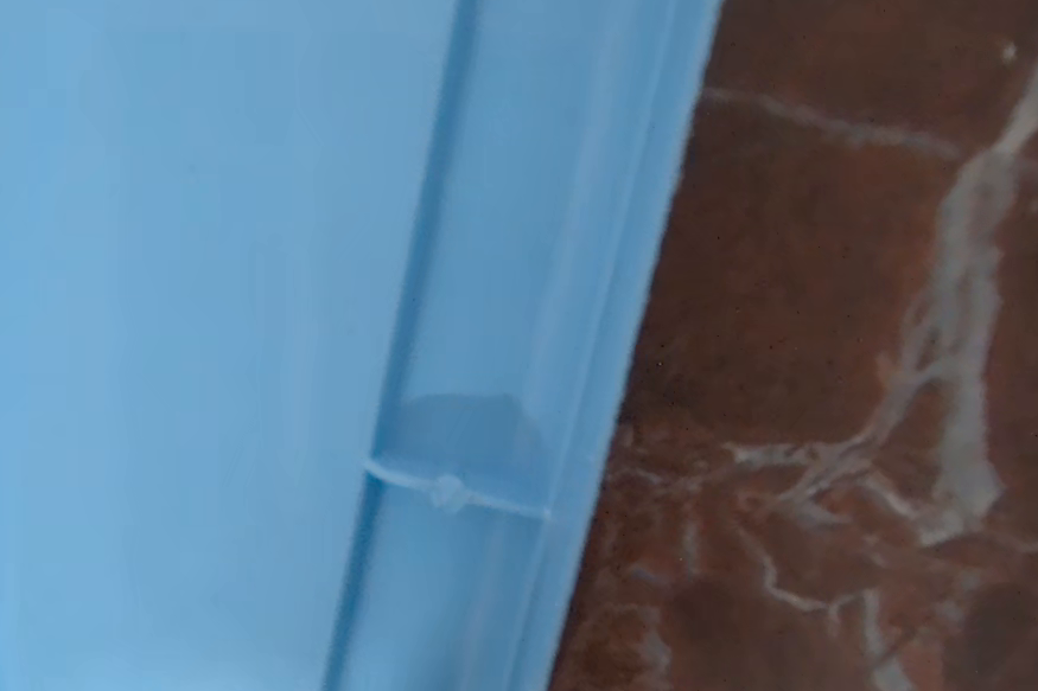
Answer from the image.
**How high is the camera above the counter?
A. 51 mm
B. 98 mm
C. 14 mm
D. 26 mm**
B

